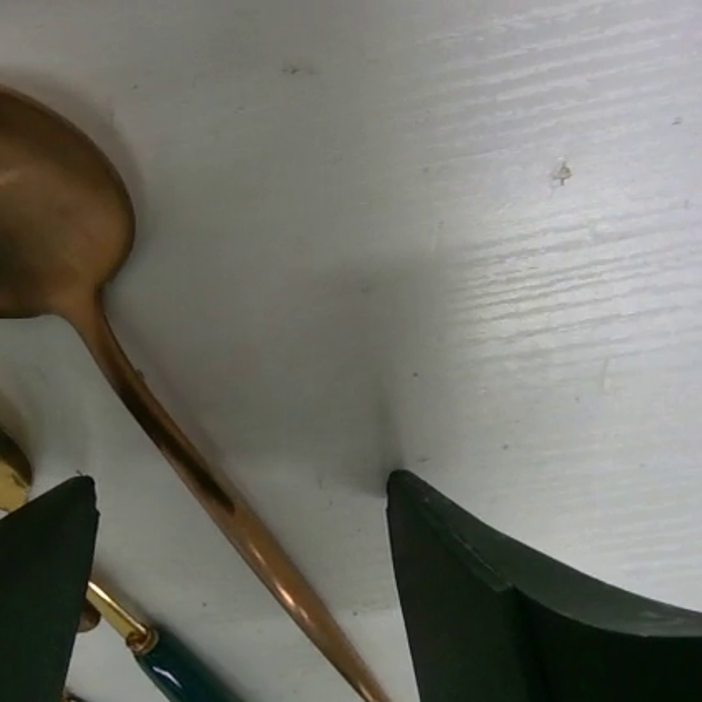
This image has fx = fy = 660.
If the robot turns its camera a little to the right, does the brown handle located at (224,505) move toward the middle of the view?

no

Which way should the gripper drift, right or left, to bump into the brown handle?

left

